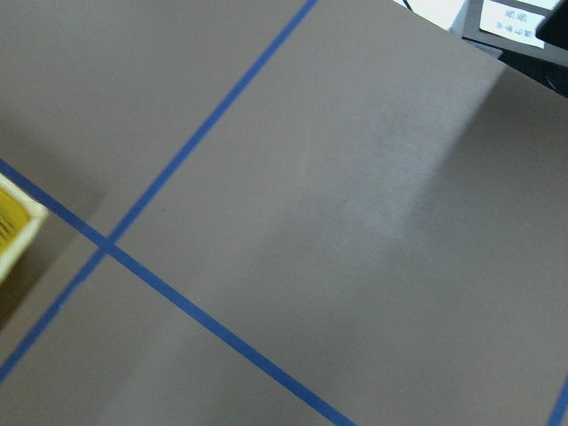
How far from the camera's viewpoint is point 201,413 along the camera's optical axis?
0.338 metres

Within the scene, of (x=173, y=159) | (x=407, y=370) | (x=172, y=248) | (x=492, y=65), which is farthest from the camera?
(x=492, y=65)

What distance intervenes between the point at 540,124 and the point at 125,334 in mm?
453

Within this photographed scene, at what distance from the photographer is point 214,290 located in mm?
367

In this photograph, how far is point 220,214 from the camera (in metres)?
0.388

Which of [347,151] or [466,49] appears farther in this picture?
[466,49]

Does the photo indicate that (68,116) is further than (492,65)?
No

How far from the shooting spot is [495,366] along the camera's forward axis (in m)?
0.354

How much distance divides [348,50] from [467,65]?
13.0 cm

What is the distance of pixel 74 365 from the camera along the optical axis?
0.342 metres

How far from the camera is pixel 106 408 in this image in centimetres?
33.4

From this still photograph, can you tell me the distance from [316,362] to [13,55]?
0.440m

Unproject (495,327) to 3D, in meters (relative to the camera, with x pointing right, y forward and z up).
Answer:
(0.188, 0.364, -0.103)

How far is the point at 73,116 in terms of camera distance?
0.414 meters

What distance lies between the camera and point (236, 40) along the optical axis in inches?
17.52

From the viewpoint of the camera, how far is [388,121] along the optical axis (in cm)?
42.1

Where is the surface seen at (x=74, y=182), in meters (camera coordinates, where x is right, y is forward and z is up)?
(-0.201, 0.393, 0.028)

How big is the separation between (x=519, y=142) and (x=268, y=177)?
0.850 ft

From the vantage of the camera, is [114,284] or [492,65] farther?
[492,65]

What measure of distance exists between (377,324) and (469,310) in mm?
84

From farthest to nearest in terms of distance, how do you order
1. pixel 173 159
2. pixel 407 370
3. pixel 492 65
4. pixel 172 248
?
1. pixel 492 65
2. pixel 173 159
3. pixel 172 248
4. pixel 407 370

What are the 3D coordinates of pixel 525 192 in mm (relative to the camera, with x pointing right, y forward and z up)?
(237, 402, 19)

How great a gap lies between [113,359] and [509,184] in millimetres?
402
